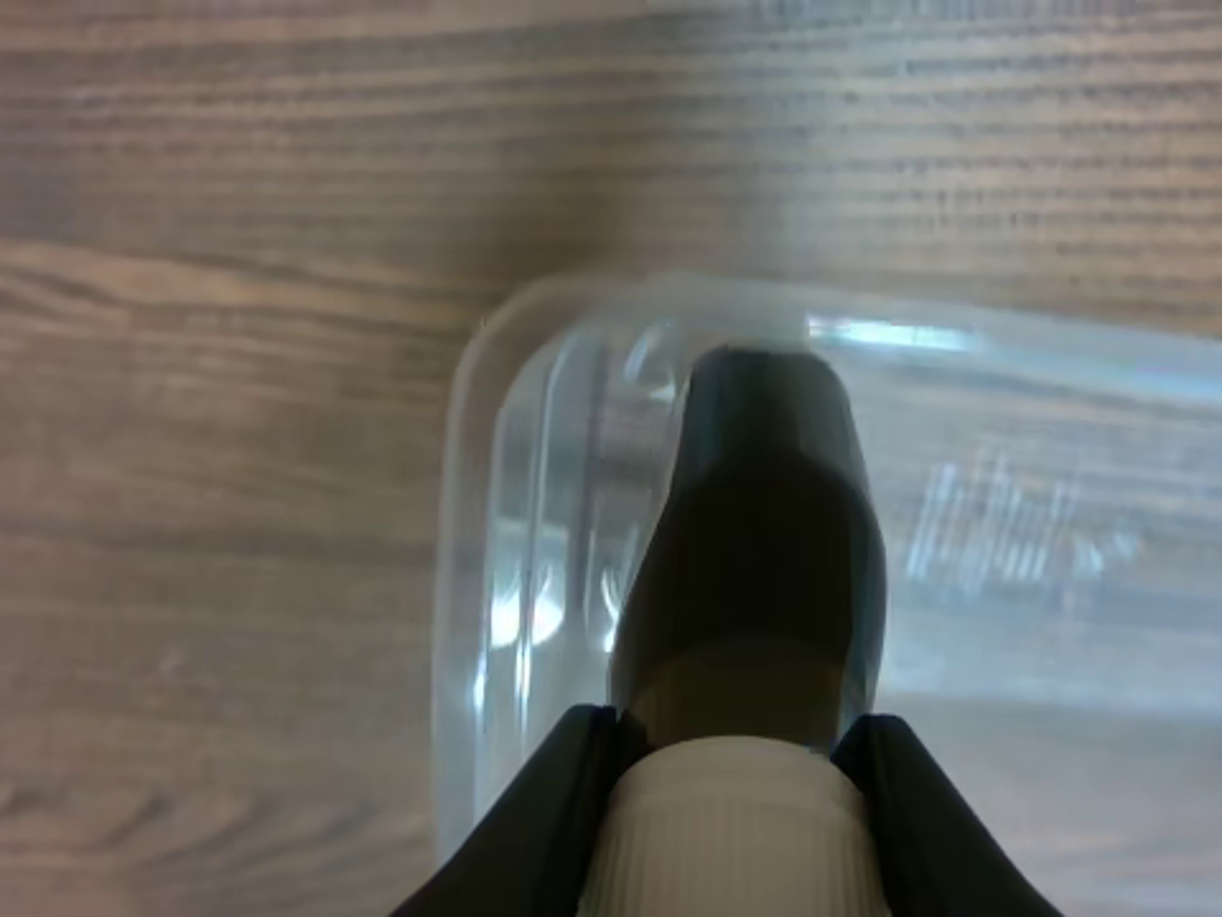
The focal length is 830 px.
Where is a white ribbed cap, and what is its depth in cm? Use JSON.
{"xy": [734, 829], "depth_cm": 7.0}
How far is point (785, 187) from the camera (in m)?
0.195
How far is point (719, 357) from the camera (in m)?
0.204
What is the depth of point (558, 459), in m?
0.215
